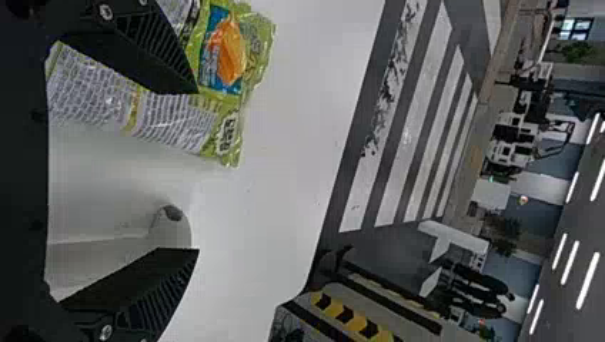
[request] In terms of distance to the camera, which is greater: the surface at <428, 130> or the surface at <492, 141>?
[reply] the surface at <492, 141>
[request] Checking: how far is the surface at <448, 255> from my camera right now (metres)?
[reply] 8.03 metres
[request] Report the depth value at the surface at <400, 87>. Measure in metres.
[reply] 2.65 metres
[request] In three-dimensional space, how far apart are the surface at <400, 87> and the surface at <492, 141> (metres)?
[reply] 6.59 metres
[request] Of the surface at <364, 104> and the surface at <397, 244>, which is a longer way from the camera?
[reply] the surface at <397, 244>
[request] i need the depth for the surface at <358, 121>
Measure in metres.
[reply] 2.22 metres
